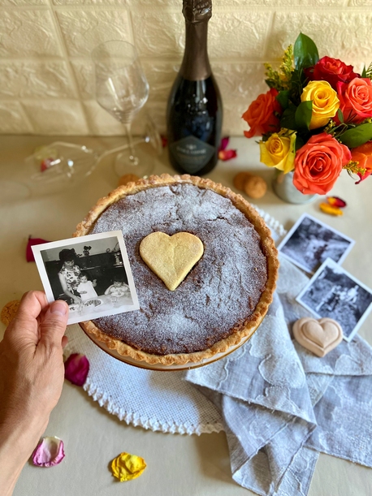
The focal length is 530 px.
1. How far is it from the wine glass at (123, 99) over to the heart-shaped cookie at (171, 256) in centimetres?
26.2 cm
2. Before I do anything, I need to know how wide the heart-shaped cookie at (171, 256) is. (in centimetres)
7.0 cm
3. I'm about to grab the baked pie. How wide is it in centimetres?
23.6 cm
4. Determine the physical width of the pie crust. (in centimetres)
24.5 cm
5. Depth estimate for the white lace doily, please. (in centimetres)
66.7 cm
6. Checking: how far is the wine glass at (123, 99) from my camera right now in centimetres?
74.2 cm
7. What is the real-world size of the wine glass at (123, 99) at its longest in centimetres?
18.9 cm
